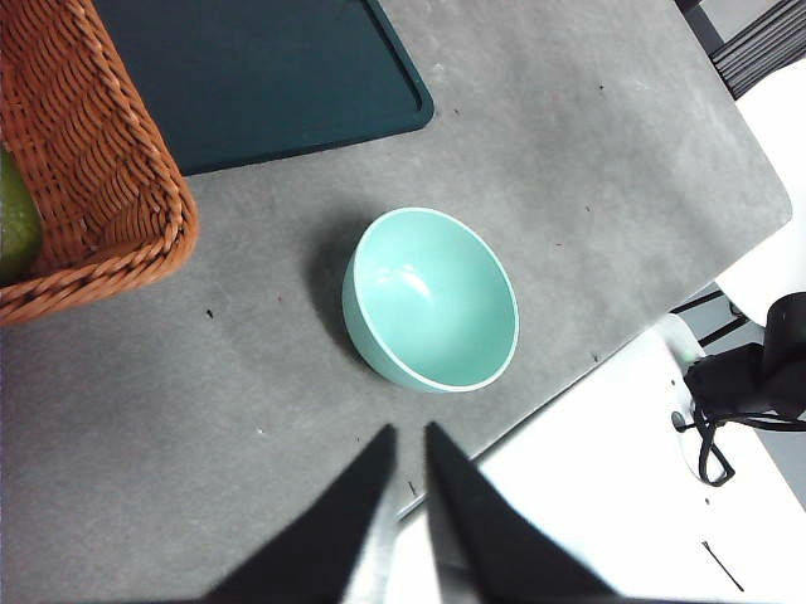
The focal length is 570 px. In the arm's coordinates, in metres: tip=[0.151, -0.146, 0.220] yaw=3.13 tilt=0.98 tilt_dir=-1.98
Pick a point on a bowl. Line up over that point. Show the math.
Bowl: at (430, 305)
Where the gripper would land: (204, 545)
Gap right in the picture: about 0.127 m
Gap up in the picture: about 0.163 m
Picture right, in the arm's axes = (cos(yaw), sin(yaw)) = (cos(3.13), sin(3.13)) = (-1.000, 0.012)
Picture up, in the arm's axes = (-sin(yaw), cos(yaw)) = (-0.012, -1.000)
Move = gap right * picture right + gap up * picture up = 0.127 * (-1.000, 0.012) + 0.163 * (-0.012, -1.000) = (-0.129, -0.161) m
Target = tip + move = (0.151, -0.146) + (-0.129, -0.161) = (0.022, -0.307) m
Length of the move = sqrt((-0.129)^2 + (-0.161)^2) = 0.206 m
Lined up before the move (within 0.02 m)? 0.206 >= 0.02, so no
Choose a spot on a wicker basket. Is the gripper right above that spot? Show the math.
Wicker basket: at (110, 194)
Where the gripper would land: (204, 545)
Gap right in the picture: about -0.081 m
Gap up in the picture: about 0.154 m
Picture right, in the arm's axes = (cos(yaw), sin(yaw)) = (cos(3.13), sin(3.13)) = (-1.000, 0.012)
Picture up, in the arm's axes = (-sin(yaw), cos(yaw)) = (-0.012, -1.000)
Move = gap right * picture right + gap up * picture up = -0.081 * (-1.000, 0.012) + 0.154 * (-0.012, -1.000) = (0.079, -0.155) m
Target = tip + move = (0.151, -0.146) + (0.079, -0.155) = (0.230, -0.301) m
Length of the move = sqrt(0.079^2 + (-0.155)^2) = 0.174 m
Lined up (within 0.02 m)? 0.174 >= 0.02, so no
